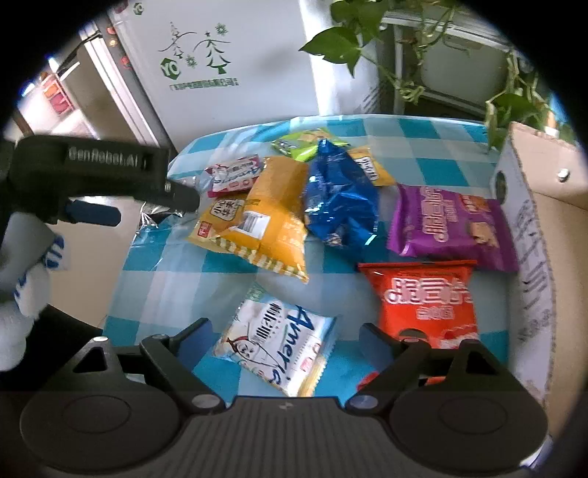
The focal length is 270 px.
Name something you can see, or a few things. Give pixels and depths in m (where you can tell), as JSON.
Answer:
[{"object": "red crisp packet", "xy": [428, 298], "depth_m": 0.164}, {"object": "blue-checked tabletop", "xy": [235, 264], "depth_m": 0.244}, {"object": "cardboard box", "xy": [529, 235]}]

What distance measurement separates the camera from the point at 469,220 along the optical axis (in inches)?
7.33

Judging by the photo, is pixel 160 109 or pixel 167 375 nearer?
pixel 167 375

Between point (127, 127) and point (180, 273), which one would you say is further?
point (127, 127)

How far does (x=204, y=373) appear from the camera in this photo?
19.4cm

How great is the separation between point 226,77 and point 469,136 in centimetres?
41.5

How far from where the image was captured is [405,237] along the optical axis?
19.7cm

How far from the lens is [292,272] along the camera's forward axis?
20.5 centimetres

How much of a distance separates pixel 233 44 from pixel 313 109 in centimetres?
17.2

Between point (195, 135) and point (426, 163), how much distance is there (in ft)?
1.800

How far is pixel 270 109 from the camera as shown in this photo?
42.2 cm

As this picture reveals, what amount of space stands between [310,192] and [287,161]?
0.207 ft

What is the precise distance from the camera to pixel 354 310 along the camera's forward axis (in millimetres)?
200

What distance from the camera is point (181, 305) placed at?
23.2cm

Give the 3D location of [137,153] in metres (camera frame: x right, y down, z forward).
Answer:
(-0.067, -0.045, 0.105)

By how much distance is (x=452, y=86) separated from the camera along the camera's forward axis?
431mm

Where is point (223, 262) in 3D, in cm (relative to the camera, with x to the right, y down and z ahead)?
(-5.6, 1.0, 24.8)

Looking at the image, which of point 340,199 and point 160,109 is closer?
point 340,199
